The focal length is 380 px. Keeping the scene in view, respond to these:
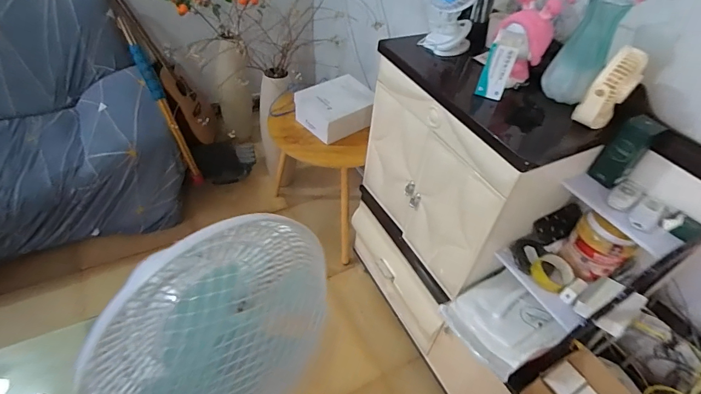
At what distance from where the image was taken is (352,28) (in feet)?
5.543

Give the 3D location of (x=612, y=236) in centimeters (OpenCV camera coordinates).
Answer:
(61.5, 9.3, 88.8)

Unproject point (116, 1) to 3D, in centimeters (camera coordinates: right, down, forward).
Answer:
(-98.4, -82.1, 158.7)

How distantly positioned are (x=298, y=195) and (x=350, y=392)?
0.963 metres

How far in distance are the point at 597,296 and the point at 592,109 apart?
438 mm

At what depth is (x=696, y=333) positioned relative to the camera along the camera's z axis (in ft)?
2.850

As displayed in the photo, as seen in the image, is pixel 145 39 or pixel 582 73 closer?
pixel 582 73

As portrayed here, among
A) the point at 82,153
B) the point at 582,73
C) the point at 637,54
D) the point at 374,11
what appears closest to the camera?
the point at 637,54

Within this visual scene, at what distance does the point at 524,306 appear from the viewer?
103.2cm

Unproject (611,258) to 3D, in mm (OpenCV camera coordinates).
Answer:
(634, 148, 917)

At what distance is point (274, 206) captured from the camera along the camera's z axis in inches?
76.31

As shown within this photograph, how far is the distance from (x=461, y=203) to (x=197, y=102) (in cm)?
149.1

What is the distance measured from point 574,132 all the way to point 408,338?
945 millimetres

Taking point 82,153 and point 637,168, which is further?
point 82,153

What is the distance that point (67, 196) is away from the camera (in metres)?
1.400

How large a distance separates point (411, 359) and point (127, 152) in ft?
4.292

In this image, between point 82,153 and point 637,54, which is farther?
point 82,153

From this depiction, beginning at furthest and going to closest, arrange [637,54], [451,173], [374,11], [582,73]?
[374,11], [451,173], [582,73], [637,54]

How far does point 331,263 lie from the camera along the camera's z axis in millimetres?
2048

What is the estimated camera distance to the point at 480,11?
1.092 meters

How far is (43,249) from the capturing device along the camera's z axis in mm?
1503

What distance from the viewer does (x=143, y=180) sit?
60.31 inches

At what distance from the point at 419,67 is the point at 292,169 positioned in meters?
0.937
